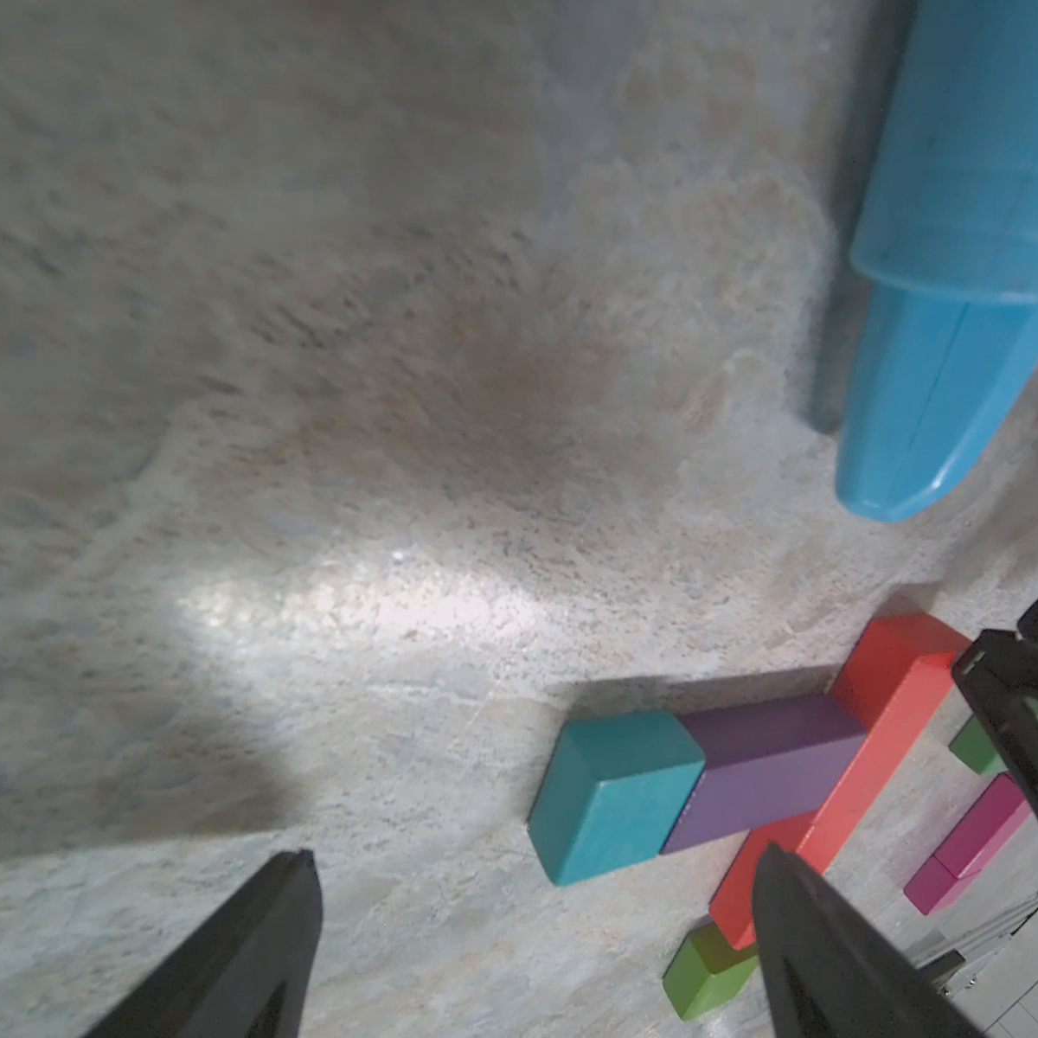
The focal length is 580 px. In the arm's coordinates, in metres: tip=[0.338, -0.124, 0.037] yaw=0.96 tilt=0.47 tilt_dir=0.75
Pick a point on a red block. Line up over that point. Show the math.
Red block: pixel (893, 682)
Where the gripper would land: (487, 756)
Offset right in the picture: about 0.105 m
Offset up in the picture: about -0.016 m, ignoring height (the point only appears above the landing spot because of the viewpoint)
Picture right, in the arm's axes = (cos(yaw), sin(yaw)) = (cos(0.96), sin(0.96)) = (0.574, 0.819)
Picture up, in the arm's axes = (-sin(yaw), cos(yaw)) = (-0.819, 0.574)
Move = offset right * picture right + offset up * picture up = 0.105 * (0.574, 0.819) + (-0.016) * (-0.819, 0.574) = (0.073, 0.077) m
Target = tip + move = (0.338, -0.124) + (0.073, 0.077) = (0.411, -0.047) m
Distance to move = sqrt(0.073^2 + 0.077^2) = 0.106 m
Lined up already (within 0.02 m)? 0.106 >= 0.02, so no
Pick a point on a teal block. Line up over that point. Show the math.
Teal block: pixel (623, 772)
Where the gripper would land: (487, 756)
Offset right in the picture: about 0.022 m
Offset up in the picture: about -0.002 m
Picture right, in the arm's axes = (cos(yaw), sin(yaw)) = (cos(0.96), sin(0.96)) = (0.574, 0.819)
Picture up, in the arm's axes = (-sin(yaw), cos(yaw)) = (-0.819, 0.574)
Move = offset right * picture right + offset up * picture up = 0.022 * (0.574, 0.819) + (-0.002) * (-0.819, 0.574) = (0.014, 0.017) m
Target = tip + move = (0.338, -0.124) + (0.014, 0.017) = (0.352, -0.107) m
Distance to move = sqrt(0.014^2 + 0.017^2) = 0.022 m
Lined up already (within 0.02 m)? 0.022 >= 0.02, so no
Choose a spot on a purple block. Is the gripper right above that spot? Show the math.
Purple block: pixel (778, 747)
Where the gripper would land: (487, 756)
Offset right in the picture: about 0.066 m
Offset up in the picture: about -0.018 m
Picture right, in the arm's axes = (cos(yaw), sin(yaw)) = (cos(0.96), sin(0.96)) = (0.574, 0.819)
Picture up, in the arm's axes = (-sin(yaw), cos(yaw)) = (-0.819, 0.574)
Move = offset right * picture right + offset up * picture up = 0.066 * (0.574, 0.819) + (-0.018) * (-0.819, 0.574) = (0.053, 0.044) m
Target = tip + move = (0.338, -0.124) + (0.053, 0.044) = (0.391, -0.080) m
Distance to move = sqrt(0.053^2 + 0.044^2) = 0.069 m
Lined up (within 0.02 m)? 0.069 >= 0.02, so no
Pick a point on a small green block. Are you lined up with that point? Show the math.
Small green block: pixel (709, 970)
Where the gripper would land: (487, 756)
Offset right in the picture: about 0.070 m
Offset up in the picture: about -0.132 m
Picture right, in the arm's axes = (cos(yaw), sin(yaw)) = (cos(0.96), sin(0.96)) = (0.574, 0.819)
Picture up, in the arm's axes = (-sin(yaw), cos(yaw)) = (-0.819, 0.574)
Move = offset right * picture right + offset up * picture up = 0.070 * (0.574, 0.819) + (-0.132) * (-0.819, 0.574) = (0.148, -0.018) m
Target = tip + move = (0.338, -0.124) + (0.148, -0.018) = (0.486, -0.142) m
Distance to move = sqrt(0.148^2 + (-0.018)^2) = 0.149 m
Lined up (within 0.02 m)? 0.149 >= 0.02, so no
